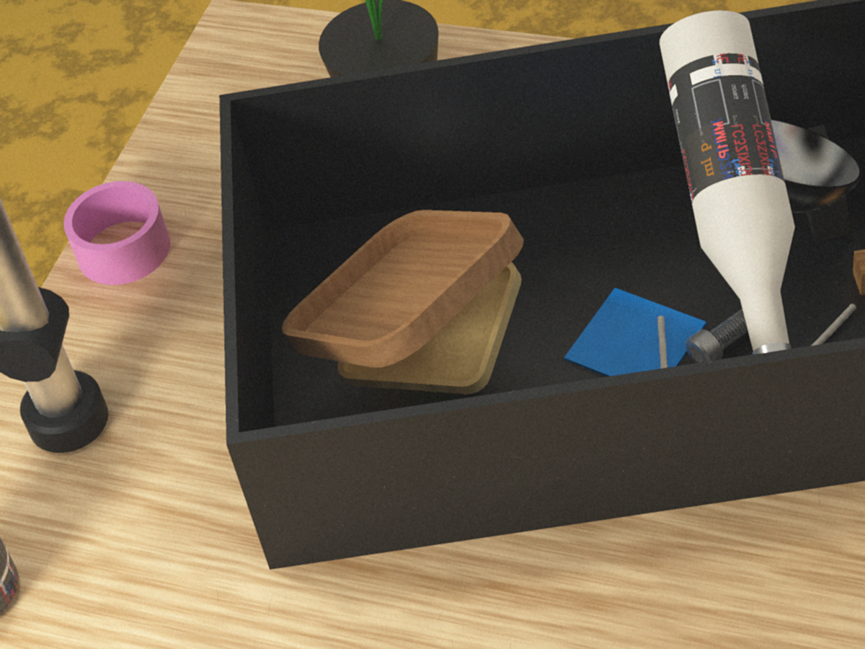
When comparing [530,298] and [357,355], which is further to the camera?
[530,298]

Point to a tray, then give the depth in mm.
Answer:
(402,286), 1550 mm

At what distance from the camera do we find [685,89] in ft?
4.951

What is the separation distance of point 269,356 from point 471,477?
11.11 inches

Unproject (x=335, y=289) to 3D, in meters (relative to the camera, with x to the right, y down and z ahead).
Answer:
(-0.084, -0.030, 1.606)

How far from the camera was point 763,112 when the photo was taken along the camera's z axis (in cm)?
149.7

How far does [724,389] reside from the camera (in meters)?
1.400

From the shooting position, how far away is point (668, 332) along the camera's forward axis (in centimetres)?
162.7

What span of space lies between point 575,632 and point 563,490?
113 mm

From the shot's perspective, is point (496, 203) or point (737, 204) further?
point (496, 203)

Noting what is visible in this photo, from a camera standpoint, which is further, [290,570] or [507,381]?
[507,381]

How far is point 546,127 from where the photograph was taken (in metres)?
1.714

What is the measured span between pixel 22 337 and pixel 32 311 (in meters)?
0.023

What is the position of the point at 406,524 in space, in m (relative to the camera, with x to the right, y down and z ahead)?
(-0.021, 0.161, 1.493)

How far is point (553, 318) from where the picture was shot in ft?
5.444

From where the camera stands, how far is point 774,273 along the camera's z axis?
1.458 metres

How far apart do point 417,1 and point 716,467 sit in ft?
5.437

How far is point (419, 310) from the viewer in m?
1.441
